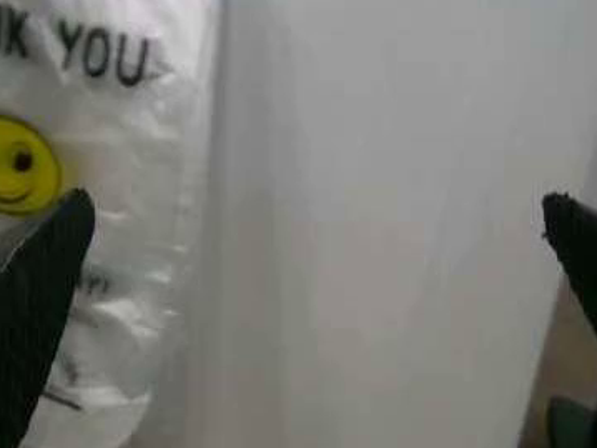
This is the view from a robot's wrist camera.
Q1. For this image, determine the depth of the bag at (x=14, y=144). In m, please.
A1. Around 0.437 m

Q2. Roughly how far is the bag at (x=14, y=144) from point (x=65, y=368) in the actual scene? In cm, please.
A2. Around 14.8 cm

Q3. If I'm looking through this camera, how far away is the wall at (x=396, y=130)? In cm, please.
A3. Around 49.5 cm

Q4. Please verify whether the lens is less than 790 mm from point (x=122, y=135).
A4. Yep

